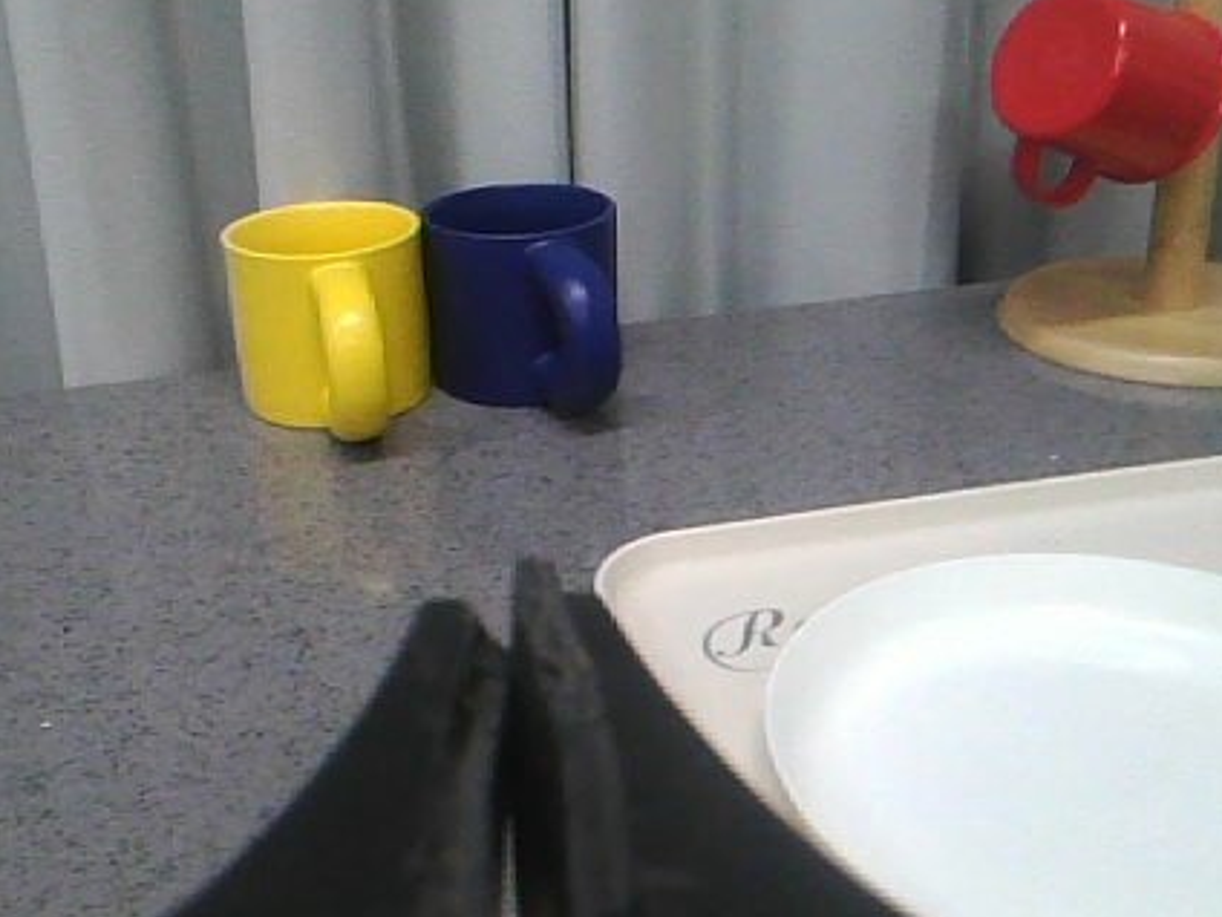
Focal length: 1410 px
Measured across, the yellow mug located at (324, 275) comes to 0.086 m.
